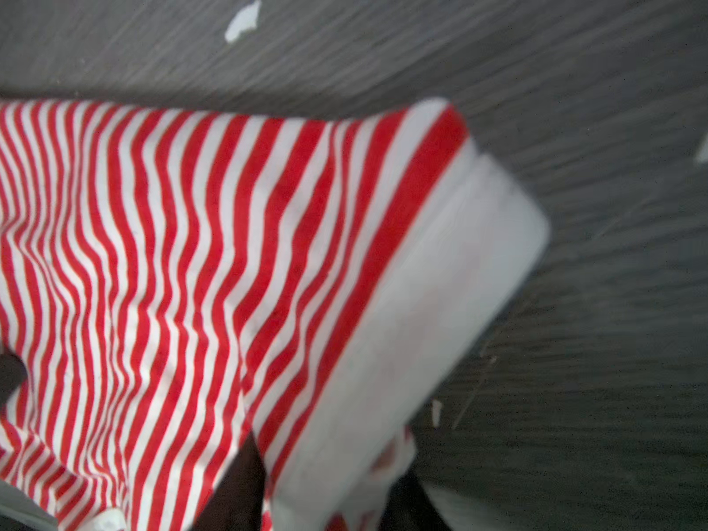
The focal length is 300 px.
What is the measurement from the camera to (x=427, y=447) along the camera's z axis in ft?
0.297

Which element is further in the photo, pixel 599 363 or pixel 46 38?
pixel 46 38

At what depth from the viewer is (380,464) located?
0.064m

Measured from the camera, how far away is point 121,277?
0.100 meters

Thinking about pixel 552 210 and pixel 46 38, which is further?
pixel 46 38

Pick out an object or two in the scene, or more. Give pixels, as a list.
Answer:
- white hem band [419, 284]

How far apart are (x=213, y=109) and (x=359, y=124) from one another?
0.146ft

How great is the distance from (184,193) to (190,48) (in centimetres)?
3.8

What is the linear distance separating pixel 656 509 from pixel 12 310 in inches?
9.14

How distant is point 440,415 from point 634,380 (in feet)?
0.138

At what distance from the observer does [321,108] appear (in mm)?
74

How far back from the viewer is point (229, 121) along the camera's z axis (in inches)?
3.13

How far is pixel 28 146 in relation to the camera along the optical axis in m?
0.104

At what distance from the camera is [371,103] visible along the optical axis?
0.070m

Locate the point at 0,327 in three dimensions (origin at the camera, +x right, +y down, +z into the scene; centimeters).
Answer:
(-16.9, 2.8, 12.5)

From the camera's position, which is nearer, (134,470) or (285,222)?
(285,222)

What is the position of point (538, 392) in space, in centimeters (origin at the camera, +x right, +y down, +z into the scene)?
(4.3, 2.8, 7.5)

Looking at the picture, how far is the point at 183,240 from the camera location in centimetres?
8.8
